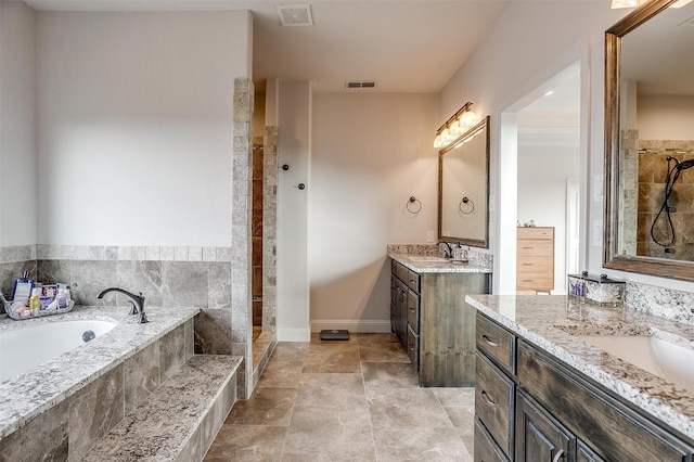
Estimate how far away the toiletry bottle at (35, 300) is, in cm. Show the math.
Edge pixels: (36, 287), (33, 316)
Actual span ≈ 19.3 cm
Apparent span = √((36 − 33)² + (316 − 287)²) = 29 px
Focal length ≈ 350 px
Depth = focal length × actual span / apparent span = 350 × 19.3 / 29 = 232.9 cm
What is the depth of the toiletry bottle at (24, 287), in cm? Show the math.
Edge pixels: (26, 271), (20, 302)
Actual span ≈ 20.7 cm
Apparent span = √((26 − 20)² + (302 − 271)²) = 32 px
Depth = focal length × actual span / apparent span = 350 × 20.7 / 32 = 226.4 cm
